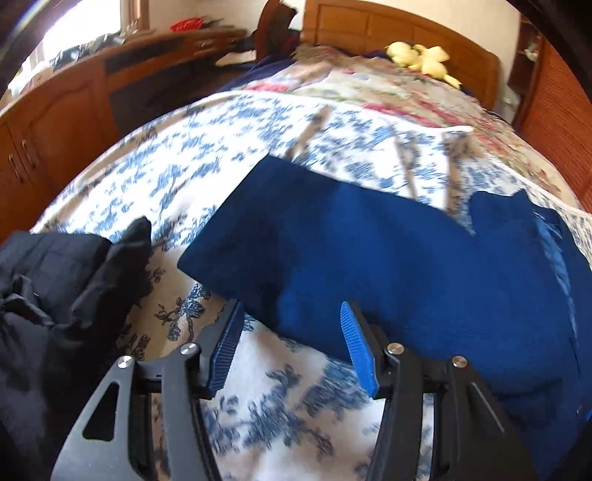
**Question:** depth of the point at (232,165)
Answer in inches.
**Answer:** 8.1 in.

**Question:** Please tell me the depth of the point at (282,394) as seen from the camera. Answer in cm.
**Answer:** 9.5 cm.

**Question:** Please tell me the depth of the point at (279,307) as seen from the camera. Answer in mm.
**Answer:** 122 mm.

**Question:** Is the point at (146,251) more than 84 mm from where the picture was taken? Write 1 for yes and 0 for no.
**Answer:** 1

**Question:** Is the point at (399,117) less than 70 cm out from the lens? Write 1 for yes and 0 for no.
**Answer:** 1

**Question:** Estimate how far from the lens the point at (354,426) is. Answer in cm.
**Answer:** 8.4 cm.

